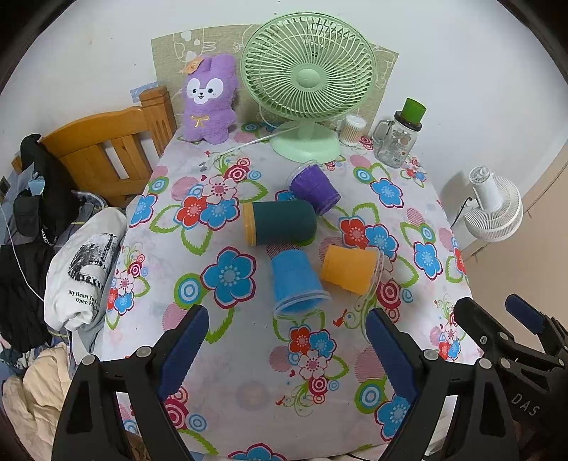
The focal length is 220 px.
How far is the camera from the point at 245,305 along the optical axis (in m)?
0.30

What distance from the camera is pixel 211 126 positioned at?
42.2 cm

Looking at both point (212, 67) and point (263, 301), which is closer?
point (263, 301)

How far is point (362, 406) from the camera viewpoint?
0.24m

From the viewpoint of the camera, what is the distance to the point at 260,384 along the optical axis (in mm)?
253

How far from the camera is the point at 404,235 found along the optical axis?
0.39 m

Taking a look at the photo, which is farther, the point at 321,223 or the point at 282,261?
the point at 321,223

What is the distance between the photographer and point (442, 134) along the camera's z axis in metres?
0.51

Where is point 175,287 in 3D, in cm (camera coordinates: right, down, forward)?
(-17.1, 6.2, 30.3)

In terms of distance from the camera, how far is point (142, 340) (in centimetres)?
25.5

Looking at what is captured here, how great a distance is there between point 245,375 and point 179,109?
0.64 m

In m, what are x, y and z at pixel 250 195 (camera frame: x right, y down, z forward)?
(-0.067, -0.097, 0.399)

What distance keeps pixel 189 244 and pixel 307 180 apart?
8.83 inches

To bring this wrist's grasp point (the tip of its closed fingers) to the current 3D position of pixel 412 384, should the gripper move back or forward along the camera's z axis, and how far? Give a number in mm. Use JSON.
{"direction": "back", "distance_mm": 70}

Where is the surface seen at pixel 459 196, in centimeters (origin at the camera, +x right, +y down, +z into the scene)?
(81.8, -23.8, 76.4)

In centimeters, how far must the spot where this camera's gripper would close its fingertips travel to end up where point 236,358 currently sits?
19.2

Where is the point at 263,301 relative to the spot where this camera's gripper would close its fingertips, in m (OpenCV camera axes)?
(-0.032, 0.044, 0.179)

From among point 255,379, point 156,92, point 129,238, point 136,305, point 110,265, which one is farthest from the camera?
point 110,265

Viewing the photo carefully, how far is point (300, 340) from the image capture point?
11.31 inches

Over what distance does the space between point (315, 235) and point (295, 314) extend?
140mm

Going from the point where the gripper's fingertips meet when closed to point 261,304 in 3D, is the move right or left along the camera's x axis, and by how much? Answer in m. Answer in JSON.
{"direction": "left", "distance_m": 0.035}

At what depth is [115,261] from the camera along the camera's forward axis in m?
0.44

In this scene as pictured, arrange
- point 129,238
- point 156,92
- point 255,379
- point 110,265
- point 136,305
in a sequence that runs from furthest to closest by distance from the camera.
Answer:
point 110,265 > point 156,92 > point 129,238 > point 136,305 > point 255,379

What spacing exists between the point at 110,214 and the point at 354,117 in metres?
0.75

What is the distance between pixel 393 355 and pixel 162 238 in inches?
14.82

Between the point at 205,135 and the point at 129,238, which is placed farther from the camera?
the point at 205,135

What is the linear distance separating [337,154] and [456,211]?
839mm
